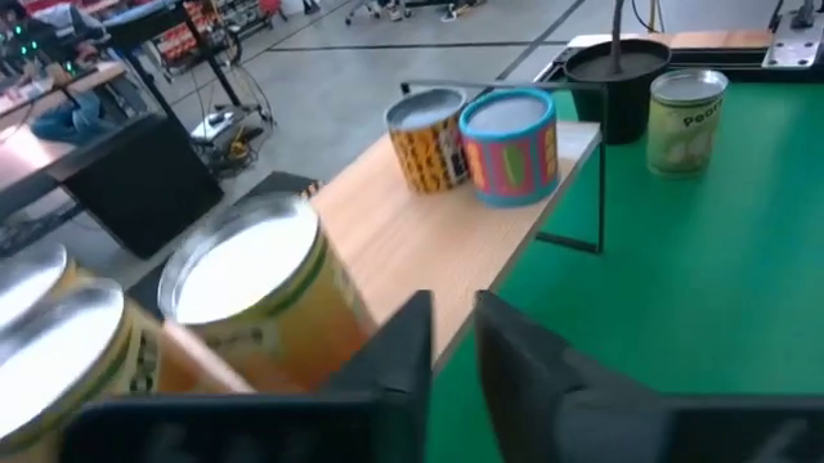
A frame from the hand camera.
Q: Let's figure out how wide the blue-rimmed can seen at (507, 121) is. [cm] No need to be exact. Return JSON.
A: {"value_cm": 6}
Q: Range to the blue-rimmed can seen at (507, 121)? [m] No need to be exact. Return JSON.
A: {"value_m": 0.27}
